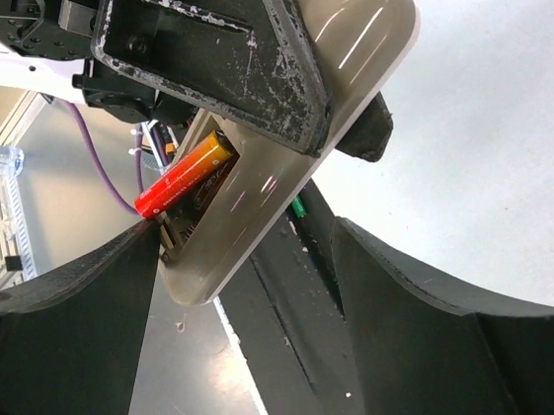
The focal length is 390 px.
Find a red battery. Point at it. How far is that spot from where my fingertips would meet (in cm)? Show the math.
Where the fingertips would meet: pixel (245, 224), depth ≈ 14.9 cm
Red battery: pixel (214, 150), depth ≈ 12.7 cm
Forward = object depth - fingertip depth = 12.7 - 14.9 = -2.2 cm
Right of the fingertips ≈ -1.0 cm
Down from the fingertips ≈ -2.7 cm
Total distance = √(forward² + right² + down²) = √((-2.2)² + (-1.0)² + (-2.7)²) = 3.6 cm
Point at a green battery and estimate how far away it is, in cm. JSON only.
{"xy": [304, 212], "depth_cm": 38.6}
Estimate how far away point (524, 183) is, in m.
0.278
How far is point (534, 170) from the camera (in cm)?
27.6
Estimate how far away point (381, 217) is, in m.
0.336
